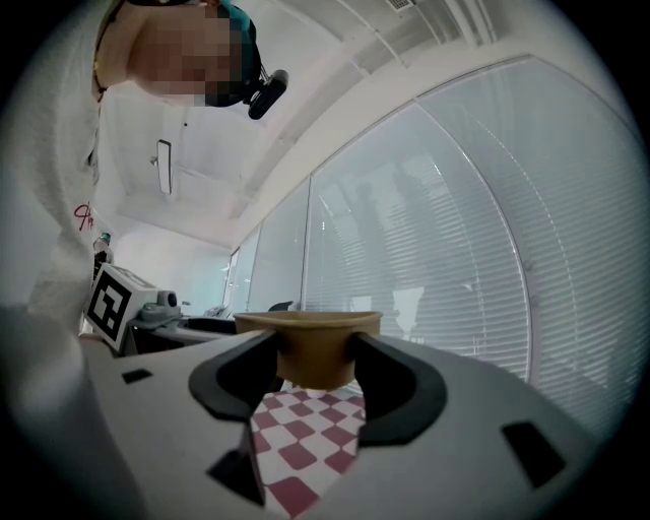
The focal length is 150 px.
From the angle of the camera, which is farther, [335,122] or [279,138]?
[279,138]

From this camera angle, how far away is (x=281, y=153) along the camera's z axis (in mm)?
2162

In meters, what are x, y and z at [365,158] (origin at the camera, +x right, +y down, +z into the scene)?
(0.302, -0.674, 0.898)

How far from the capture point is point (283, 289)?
1.196m

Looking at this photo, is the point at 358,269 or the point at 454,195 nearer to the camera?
the point at 454,195

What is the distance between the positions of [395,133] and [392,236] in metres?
0.711

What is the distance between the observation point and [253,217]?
2.501 meters

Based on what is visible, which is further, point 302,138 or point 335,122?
point 302,138

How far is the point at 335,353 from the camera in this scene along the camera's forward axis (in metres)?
0.089

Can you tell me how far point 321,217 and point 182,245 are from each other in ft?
11.318

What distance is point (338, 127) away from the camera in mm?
1242

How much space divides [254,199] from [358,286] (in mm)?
2927

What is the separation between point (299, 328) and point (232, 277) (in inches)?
125.63

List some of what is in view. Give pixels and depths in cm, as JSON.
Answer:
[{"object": "container", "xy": [311, 351], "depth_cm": 8.8}]

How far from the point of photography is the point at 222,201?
9.760ft

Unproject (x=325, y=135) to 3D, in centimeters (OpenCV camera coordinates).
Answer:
(6.1, -133.3, 138.6)

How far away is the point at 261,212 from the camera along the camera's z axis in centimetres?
220.3

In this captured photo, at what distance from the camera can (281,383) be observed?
0.587 meters
